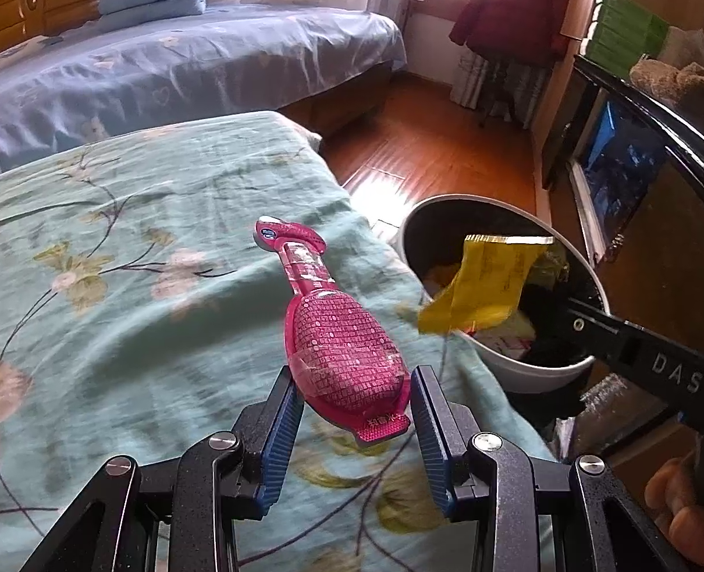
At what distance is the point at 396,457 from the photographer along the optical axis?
140 mm

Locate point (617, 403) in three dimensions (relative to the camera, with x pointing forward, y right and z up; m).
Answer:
(0.439, 0.425, -0.189)

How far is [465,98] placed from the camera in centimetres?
202.3

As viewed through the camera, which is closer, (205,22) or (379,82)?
(205,22)

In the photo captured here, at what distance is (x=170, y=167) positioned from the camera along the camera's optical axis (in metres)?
0.272

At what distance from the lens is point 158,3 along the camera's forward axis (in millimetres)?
1055

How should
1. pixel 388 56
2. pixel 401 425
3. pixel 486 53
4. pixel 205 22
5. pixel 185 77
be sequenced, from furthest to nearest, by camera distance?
pixel 486 53 > pixel 388 56 > pixel 205 22 > pixel 185 77 > pixel 401 425

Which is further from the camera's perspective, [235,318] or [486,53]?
[486,53]

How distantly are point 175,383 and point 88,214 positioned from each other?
0.575 feet

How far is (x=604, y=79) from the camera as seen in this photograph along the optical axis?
697mm

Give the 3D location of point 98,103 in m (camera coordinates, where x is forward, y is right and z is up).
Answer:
(0.388, -0.380, 0.272)

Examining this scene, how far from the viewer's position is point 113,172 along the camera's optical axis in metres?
0.263

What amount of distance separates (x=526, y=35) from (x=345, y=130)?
117.6cm

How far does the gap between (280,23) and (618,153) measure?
917 mm

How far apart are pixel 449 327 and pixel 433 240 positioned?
20.9 cm

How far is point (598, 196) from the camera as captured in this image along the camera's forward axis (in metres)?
0.719

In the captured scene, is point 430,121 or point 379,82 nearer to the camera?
point 379,82

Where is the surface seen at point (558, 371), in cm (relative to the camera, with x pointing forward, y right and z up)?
(20.4, 13.6, -5.6)

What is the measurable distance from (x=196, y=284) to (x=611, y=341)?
0.662 feet

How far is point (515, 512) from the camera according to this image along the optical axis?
5.4cm

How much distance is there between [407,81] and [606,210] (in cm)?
204.2

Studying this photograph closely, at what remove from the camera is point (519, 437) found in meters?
0.158

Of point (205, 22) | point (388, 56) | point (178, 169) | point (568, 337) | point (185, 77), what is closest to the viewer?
point (568, 337)
